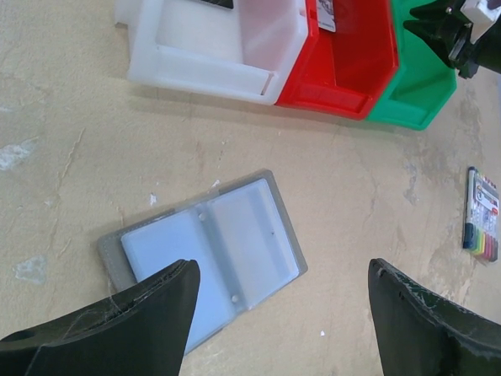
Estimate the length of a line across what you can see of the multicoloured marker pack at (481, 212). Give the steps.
Physical size ≈ 14.5 cm
Opposite edges: (480, 258), (483, 176)
Size in the image = √((483 - 480)² + (258 - 176)²) = 82 px
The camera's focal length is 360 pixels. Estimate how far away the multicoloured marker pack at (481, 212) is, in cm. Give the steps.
Distance from the camera = focal length × physical size / size in the image = 360 × 14.5 / 82 = 63.7 cm
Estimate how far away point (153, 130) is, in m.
0.271
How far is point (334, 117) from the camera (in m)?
0.404
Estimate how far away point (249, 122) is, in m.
0.329
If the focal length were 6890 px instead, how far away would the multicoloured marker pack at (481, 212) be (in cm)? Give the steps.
Distance from the camera = focal length × physical size / size in the image = 6890 × 14.5 / 82 = 1218.4 cm
